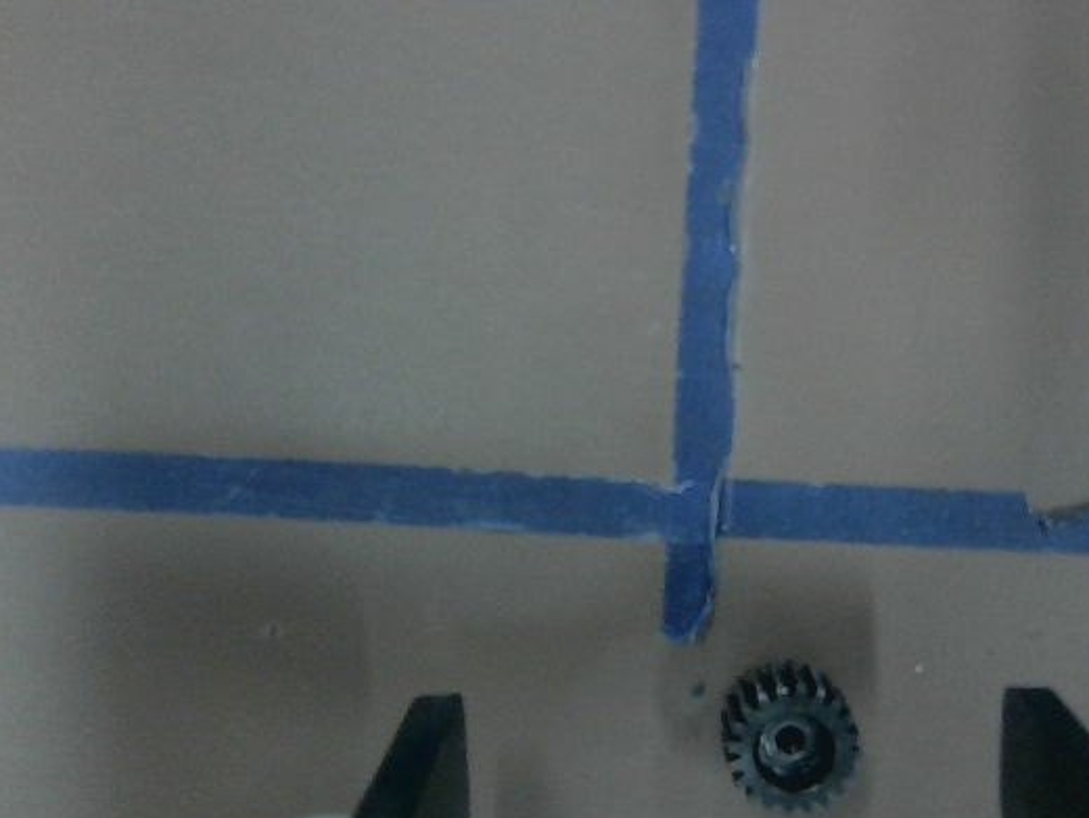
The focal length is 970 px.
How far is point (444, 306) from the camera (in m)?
0.156
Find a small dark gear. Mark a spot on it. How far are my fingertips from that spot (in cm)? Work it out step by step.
Where the fingertips would meet: pixel (728, 719), depth: about 16.0 cm
Small dark gear: pixel (789, 733), depth: about 15.8 cm
Ahead = object depth - fingertip depth = 15.8 - 16.0 = -0.2 cm
Right of the fingertips: about 1.0 cm
Down from the fingertips: about 0.2 cm
Straight-line distance = sqrt(ahead^2 + right^2 + down^2) = sqrt((-0.2)^2 + 1.0^2 + 0.2^2) = 1.0 cm
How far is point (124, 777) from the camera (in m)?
0.161
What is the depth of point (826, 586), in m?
0.159
